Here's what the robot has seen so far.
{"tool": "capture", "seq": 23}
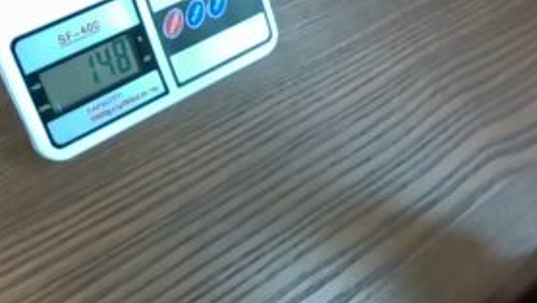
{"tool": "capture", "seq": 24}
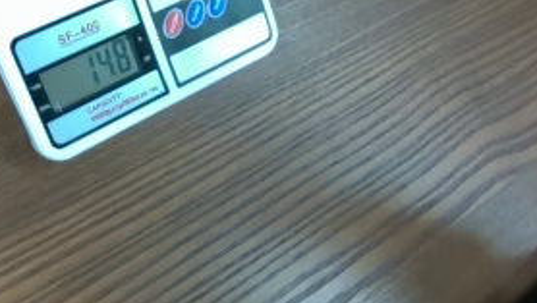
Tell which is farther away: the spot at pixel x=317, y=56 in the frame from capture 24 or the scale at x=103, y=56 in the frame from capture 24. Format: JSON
{"value": "spot at pixel x=317, y=56 in the frame from capture 24"}
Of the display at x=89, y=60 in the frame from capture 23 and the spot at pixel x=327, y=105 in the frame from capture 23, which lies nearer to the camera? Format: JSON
{"value": "display at x=89, y=60 in the frame from capture 23"}
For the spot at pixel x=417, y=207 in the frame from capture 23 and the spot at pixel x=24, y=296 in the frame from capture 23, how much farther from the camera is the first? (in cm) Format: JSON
{"value_cm": 15.6}
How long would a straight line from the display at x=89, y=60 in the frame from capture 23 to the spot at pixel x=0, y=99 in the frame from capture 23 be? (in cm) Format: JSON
{"value_cm": 4.6}
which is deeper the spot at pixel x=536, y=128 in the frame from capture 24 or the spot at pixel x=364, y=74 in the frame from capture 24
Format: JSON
{"value": "spot at pixel x=536, y=128 in the frame from capture 24"}
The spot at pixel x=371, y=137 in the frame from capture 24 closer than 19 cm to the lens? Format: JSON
{"value": false}
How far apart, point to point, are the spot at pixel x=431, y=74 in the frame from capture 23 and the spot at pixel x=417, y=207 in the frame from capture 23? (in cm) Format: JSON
{"value_cm": 9.0}
